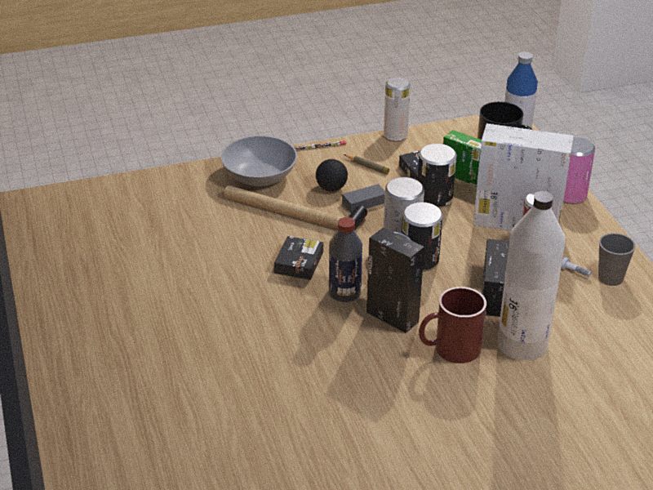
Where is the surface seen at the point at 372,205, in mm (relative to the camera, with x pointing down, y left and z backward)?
(-80, -93, -2380)

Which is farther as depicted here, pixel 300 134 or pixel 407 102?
pixel 300 134

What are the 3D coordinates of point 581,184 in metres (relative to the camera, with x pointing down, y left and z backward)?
(-0.120, -0.510, -2.366)

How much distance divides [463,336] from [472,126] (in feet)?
2.555

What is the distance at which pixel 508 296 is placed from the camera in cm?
197.2

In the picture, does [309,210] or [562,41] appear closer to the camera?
[309,210]

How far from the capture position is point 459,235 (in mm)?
2308

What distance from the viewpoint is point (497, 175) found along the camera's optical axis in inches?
88.69

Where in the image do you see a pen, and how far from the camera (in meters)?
[320,145], 2.552 meters

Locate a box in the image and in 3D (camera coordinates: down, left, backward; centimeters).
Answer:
(518, 173), at (-13.5, -36.4, -223.9)

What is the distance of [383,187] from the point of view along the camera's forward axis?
2.439 metres

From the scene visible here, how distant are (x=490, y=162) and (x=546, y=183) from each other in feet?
0.365

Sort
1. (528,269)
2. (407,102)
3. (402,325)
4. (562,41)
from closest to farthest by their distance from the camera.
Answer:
(528,269) < (402,325) < (407,102) < (562,41)

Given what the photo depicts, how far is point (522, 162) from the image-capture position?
222.3 centimetres

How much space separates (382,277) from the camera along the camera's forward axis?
2047mm

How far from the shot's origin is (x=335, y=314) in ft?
6.948

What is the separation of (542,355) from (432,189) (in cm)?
46.6

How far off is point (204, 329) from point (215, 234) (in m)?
0.279

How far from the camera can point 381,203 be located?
2389 mm
